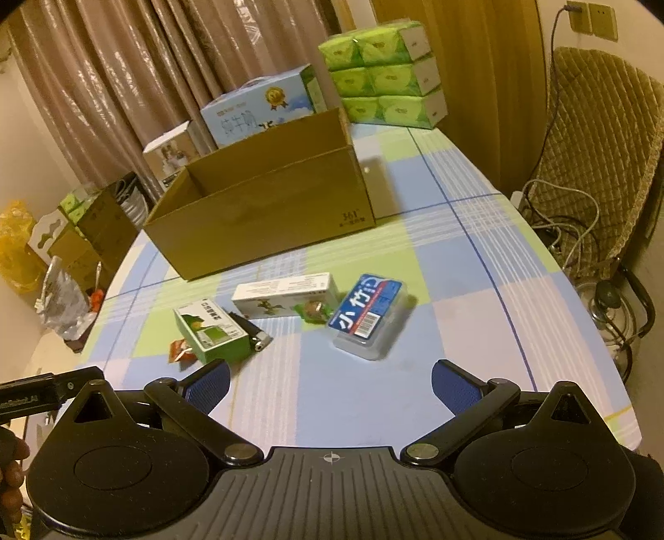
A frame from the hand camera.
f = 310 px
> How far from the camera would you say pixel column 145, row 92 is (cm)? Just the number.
120.8
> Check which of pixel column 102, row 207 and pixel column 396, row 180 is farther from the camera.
pixel column 102, row 207
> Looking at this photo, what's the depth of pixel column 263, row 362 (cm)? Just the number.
33.3
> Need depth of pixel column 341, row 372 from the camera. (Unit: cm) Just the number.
29.7
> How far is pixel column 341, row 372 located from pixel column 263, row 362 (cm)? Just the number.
9.2
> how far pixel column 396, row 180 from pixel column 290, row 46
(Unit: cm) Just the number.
124.5
